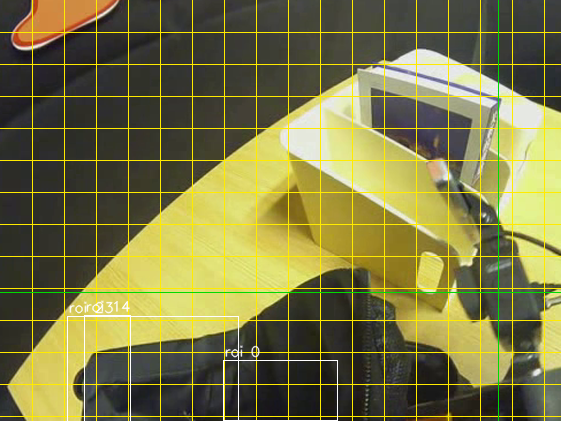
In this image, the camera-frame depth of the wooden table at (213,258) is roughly 53.9 cm.
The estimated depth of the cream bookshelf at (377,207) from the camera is 35.6 cm.
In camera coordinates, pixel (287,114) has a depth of 75.6 cm.
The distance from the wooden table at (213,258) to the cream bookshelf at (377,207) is 28.0 cm.
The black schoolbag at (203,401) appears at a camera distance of 31.0 cm.
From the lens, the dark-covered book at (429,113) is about 38.0 cm away.
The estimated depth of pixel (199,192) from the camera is 64.7 cm.
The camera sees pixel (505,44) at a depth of 78.8 cm.
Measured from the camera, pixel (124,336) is 47.7 cm away.
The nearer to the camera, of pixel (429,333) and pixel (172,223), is pixel (429,333).
